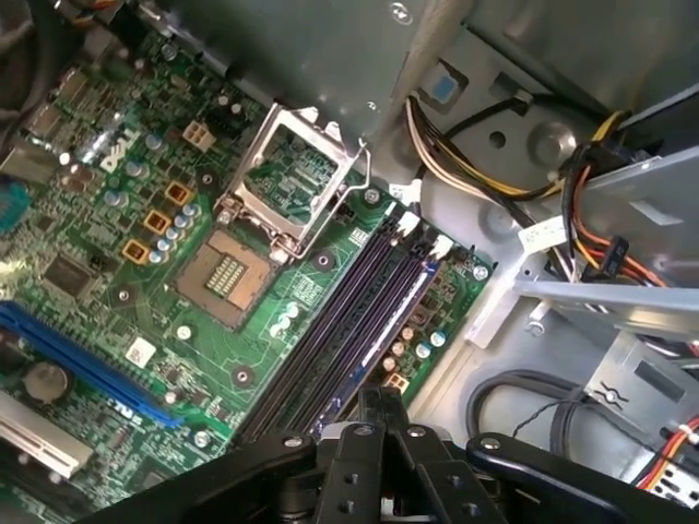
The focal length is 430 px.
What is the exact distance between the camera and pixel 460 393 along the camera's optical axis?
0.248 metres

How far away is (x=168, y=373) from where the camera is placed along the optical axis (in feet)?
0.735

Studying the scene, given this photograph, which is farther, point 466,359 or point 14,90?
point 466,359

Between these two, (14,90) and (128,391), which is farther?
(128,391)

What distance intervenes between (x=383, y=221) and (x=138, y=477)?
0.607ft

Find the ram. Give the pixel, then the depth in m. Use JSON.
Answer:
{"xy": [388, 329], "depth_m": 0.217}

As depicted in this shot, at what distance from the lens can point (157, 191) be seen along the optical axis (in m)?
0.225

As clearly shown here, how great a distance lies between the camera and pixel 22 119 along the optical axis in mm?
174

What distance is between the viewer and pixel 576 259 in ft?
0.703

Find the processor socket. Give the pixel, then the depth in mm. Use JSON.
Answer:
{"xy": [230, 278], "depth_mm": 226}

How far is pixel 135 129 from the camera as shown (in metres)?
0.225

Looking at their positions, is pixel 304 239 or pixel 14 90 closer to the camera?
pixel 14 90

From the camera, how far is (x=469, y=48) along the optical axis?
0.246 m

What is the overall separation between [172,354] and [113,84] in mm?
144

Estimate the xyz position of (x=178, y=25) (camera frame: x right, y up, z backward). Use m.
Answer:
(-0.091, 0.128, -0.227)

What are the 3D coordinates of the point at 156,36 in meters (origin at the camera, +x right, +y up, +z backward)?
(-0.102, 0.122, -0.225)

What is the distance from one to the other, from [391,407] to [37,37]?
0.184 metres

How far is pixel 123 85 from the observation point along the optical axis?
0.223 meters

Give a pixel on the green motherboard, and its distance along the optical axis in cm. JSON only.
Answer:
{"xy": [132, 284], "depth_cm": 22.4}

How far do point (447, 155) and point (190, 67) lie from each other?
0.144 m
